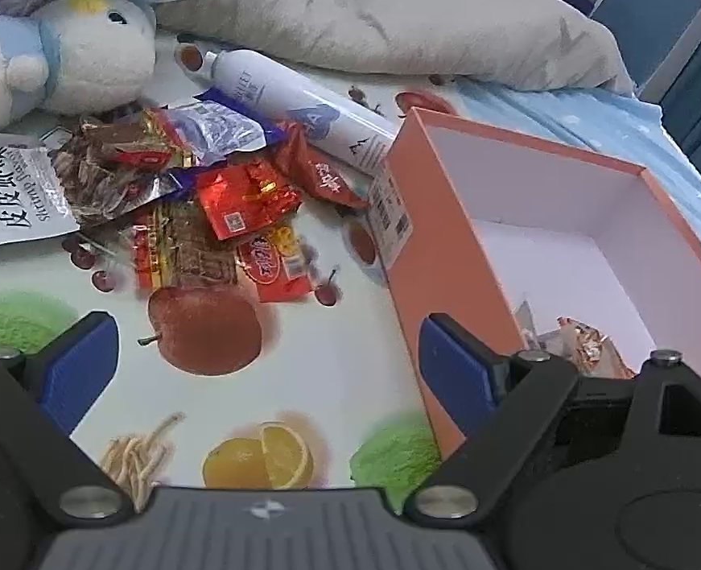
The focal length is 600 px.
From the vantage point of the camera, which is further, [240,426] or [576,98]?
[576,98]

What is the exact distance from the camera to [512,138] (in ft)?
1.840

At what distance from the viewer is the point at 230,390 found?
395 millimetres

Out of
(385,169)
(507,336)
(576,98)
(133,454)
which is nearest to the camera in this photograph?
(133,454)

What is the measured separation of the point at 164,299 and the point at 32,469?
366 millimetres

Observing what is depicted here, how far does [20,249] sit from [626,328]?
1.944 ft

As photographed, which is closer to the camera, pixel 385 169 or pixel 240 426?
pixel 240 426

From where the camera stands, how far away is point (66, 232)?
1.301ft

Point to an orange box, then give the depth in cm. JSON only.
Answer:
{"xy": [578, 241], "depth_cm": 69.1}

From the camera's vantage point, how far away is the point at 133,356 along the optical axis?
380 mm

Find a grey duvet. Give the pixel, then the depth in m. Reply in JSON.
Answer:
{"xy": [352, 0], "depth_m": 0.729}

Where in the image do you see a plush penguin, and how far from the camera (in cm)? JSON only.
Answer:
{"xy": [39, 64], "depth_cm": 39.8}

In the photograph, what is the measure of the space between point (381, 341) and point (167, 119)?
258 millimetres

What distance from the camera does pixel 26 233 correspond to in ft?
1.241

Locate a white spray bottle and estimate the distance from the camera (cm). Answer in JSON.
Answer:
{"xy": [304, 105], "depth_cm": 56.7}

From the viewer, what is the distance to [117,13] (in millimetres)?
456

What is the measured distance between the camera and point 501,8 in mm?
825

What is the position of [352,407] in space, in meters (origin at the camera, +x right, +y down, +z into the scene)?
(0.002, 0.088, 0.428)

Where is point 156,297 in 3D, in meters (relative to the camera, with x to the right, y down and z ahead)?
(-0.137, 0.011, 0.417)

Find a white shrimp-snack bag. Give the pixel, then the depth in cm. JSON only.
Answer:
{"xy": [2, 201], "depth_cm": 38.4}

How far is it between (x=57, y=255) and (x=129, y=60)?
0.181 meters

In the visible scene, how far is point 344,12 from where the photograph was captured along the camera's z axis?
0.713m
